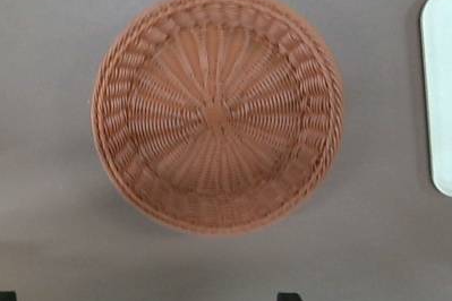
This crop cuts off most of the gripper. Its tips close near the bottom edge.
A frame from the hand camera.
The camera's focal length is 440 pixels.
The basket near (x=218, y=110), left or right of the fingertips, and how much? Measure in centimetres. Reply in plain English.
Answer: 6 cm right, roughly.
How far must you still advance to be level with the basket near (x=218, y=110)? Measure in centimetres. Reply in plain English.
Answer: Around 40 cm forward.
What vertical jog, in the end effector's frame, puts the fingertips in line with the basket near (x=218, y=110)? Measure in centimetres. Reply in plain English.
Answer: About 5 cm up.
